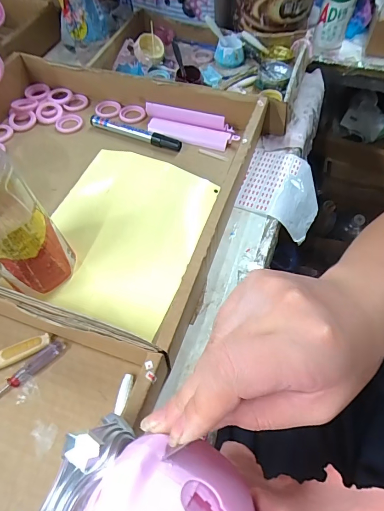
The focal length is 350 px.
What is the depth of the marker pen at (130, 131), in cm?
46.6
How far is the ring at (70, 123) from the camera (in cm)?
48.6
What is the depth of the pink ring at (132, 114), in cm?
50.0
